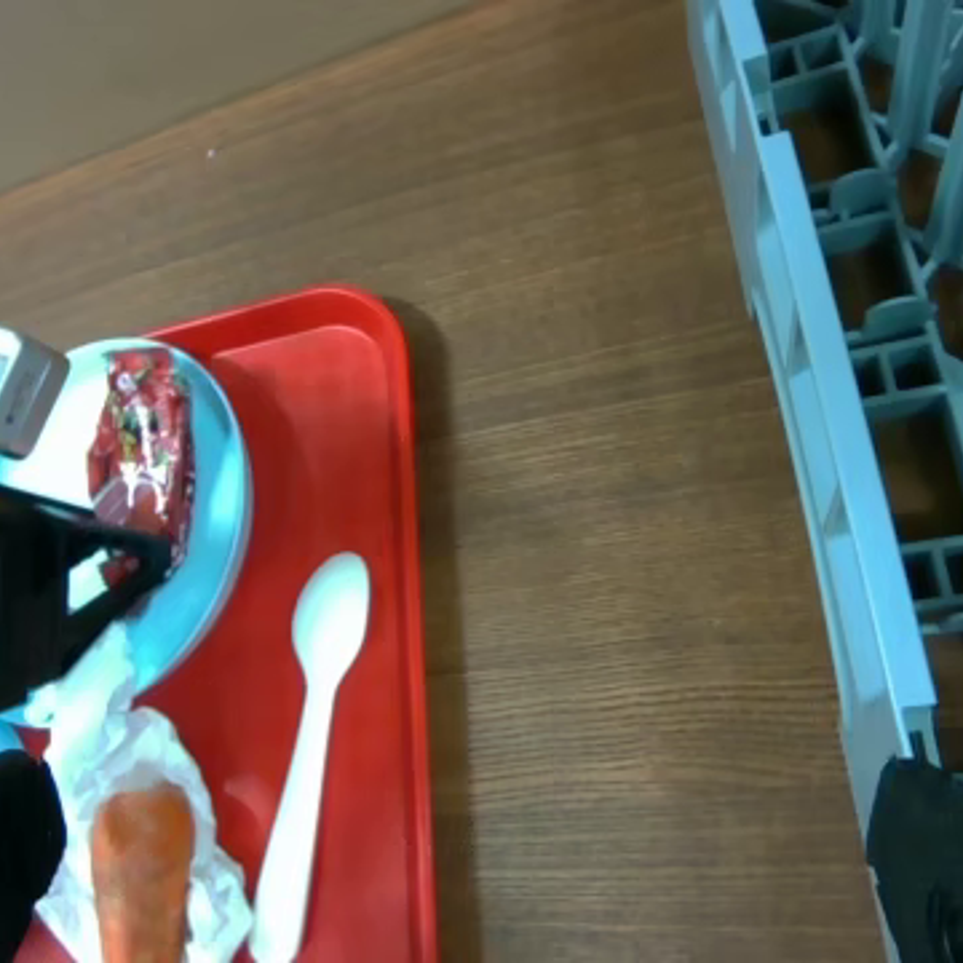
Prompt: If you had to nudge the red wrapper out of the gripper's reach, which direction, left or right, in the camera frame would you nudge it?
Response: left

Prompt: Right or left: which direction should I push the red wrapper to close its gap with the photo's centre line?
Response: right

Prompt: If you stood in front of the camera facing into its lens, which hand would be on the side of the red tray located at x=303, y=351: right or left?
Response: right

